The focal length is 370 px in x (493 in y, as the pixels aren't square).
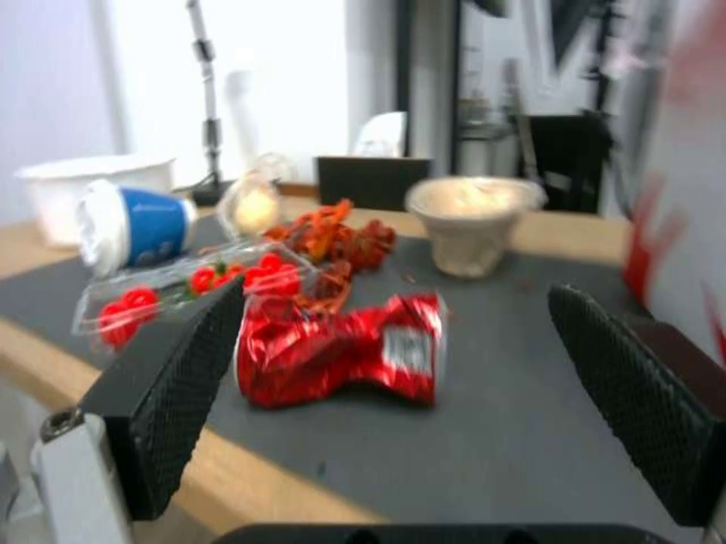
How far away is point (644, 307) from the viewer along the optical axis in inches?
13.48

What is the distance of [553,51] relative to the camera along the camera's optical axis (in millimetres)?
1170

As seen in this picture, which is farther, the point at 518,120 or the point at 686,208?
the point at 518,120

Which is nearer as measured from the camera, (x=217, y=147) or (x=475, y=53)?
(x=217, y=147)

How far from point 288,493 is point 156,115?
4.097 ft

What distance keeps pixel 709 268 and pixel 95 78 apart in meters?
1.485

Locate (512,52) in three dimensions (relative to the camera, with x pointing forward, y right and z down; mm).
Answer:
(2502, 1011, -1118)

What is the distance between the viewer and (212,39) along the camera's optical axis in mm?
996

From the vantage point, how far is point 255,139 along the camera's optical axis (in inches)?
39.67

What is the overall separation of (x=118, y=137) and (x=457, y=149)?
1.205 m

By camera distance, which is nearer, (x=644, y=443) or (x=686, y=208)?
(x=644, y=443)

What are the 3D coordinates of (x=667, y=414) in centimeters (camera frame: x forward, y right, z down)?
(7.6, 6.3, 2.3)

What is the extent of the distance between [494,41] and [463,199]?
7.891 ft

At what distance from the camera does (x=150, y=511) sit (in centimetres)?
7.4

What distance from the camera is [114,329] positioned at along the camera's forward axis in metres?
0.308

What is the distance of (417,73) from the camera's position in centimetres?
104.2

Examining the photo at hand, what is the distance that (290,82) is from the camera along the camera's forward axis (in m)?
0.878

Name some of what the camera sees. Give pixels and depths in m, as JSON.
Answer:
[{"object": "beige bowl", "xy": [472, 222], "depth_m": 0.377}, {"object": "crushed red can", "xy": [339, 353], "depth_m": 0.242}]
